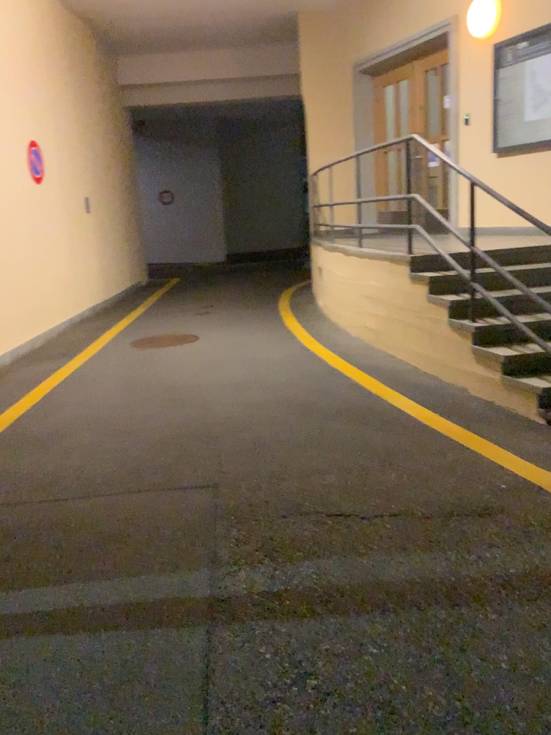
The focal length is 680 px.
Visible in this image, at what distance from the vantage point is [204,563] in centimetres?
281

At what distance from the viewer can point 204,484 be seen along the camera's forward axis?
11.6ft

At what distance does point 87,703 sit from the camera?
2.12m

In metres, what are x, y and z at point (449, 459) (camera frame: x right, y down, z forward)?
(0.94, 0.49, 3.67)

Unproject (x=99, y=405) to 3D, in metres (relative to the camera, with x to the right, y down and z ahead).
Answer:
(-1.27, 0.27, 4.94)

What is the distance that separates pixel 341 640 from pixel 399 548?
24.8 inches

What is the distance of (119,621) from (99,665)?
223 mm

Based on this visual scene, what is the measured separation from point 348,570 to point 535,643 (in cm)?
74

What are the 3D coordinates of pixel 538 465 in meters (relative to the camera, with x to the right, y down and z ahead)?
(1.37, 0.51, 3.54)

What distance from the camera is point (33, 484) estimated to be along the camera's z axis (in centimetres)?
363

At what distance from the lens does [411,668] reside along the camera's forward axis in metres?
2.16

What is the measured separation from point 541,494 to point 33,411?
3413 mm

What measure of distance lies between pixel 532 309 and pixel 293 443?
6.68 feet

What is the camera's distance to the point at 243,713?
6.68 ft

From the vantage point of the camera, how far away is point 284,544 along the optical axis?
2.92 m

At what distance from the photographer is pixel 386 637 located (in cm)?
232

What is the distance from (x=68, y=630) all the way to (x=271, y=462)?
155 centimetres

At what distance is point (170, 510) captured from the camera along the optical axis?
3.27 meters
